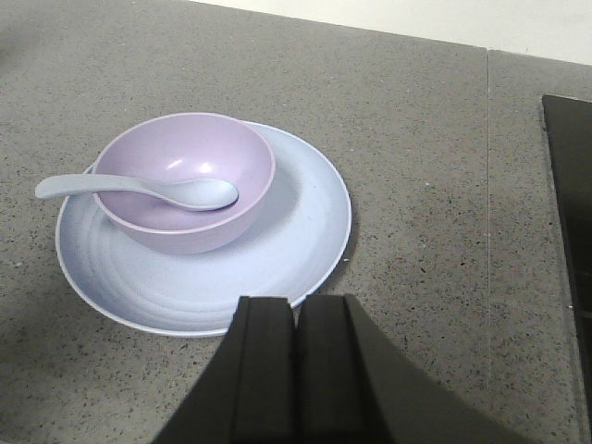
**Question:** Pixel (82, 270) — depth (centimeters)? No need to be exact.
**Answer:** 32 cm, roughly.

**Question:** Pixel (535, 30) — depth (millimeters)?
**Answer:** About 586 mm.

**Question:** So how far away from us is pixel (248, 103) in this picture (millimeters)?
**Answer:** The depth is 507 mm.

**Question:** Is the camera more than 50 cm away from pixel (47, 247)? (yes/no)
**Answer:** No

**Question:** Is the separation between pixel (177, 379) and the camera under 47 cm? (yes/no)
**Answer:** Yes

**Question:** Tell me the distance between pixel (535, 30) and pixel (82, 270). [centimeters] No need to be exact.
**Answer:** Estimated: 59 cm.

